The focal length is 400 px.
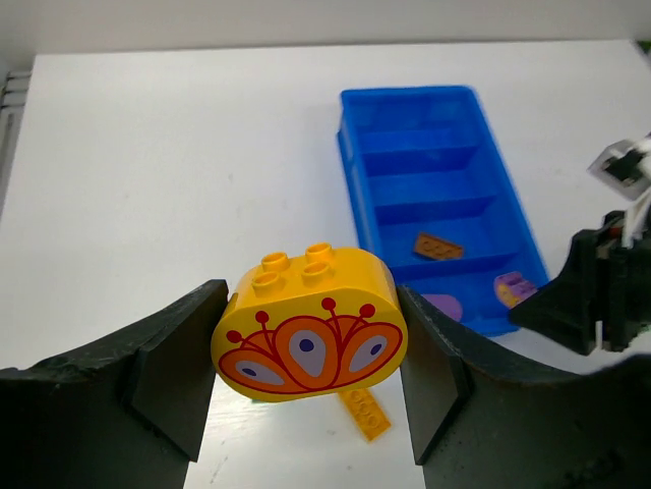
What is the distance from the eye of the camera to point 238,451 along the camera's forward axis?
426mm

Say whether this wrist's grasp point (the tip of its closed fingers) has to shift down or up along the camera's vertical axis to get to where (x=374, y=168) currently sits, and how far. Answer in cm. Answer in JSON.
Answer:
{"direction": "up", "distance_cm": 12.9}

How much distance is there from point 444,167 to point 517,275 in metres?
0.24

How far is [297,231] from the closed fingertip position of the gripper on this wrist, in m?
0.40

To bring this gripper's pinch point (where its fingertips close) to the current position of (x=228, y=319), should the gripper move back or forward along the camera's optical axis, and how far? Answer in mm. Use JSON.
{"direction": "back", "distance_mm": 27}

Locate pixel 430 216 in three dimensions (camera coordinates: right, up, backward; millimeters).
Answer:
(145, 44, -549)

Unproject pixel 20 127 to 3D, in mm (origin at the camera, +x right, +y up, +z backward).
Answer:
(-442, 174, -572)

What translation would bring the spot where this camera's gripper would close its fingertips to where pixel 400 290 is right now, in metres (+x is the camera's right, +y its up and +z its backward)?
(0.032, 0.002, 0.013)

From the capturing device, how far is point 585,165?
638mm

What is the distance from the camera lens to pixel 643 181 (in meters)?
0.27

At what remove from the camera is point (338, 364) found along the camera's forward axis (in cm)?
12.8

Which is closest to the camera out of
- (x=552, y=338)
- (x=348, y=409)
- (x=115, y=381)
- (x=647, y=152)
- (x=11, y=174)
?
(x=115, y=381)

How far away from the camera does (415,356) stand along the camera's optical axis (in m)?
0.11

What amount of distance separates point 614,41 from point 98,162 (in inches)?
37.81

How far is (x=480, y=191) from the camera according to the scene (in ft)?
1.85

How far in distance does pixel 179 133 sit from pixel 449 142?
41.3 cm

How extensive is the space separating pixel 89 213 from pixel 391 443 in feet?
1.56

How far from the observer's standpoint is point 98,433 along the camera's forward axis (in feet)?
0.22

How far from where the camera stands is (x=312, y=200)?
564 mm

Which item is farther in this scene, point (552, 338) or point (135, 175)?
point (135, 175)

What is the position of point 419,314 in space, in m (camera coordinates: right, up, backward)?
(0.026, -0.018, -0.111)

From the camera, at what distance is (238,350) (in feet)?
0.41

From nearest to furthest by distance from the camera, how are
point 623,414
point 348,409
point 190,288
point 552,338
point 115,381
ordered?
1. point 623,414
2. point 115,381
3. point 552,338
4. point 348,409
5. point 190,288

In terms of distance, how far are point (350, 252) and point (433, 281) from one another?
409 mm

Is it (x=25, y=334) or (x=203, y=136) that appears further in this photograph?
(x=203, y=136)

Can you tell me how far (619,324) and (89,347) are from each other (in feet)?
1.12

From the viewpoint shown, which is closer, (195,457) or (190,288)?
(195,457)
